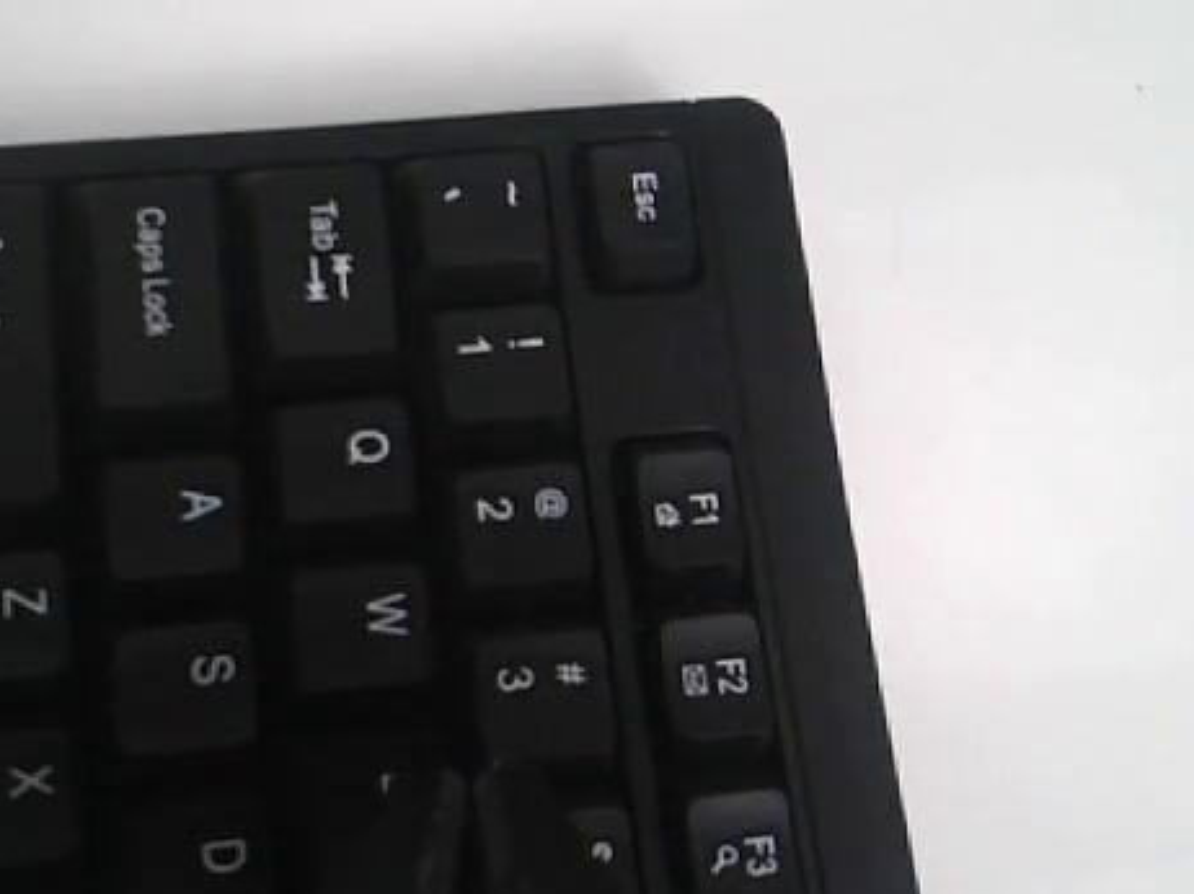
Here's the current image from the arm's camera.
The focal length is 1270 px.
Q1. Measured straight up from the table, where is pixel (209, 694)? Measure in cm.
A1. 2.0 cm.

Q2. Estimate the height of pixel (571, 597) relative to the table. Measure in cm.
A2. 1.9 cm.

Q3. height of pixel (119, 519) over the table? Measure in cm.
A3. 2.0 cm.

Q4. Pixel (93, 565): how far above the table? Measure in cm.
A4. 1.8 cm.

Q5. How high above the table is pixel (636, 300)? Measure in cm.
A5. 1.8 cm.

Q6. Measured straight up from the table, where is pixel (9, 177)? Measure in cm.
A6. 1.6 cm.

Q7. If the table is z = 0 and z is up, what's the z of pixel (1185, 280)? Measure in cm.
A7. 0.0 cm.

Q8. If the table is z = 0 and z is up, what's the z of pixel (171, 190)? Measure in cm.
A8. 1.9 cm.

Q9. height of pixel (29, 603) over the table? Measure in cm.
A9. 1.9 cm.

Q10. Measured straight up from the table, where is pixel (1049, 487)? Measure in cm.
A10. 0.0 cm.

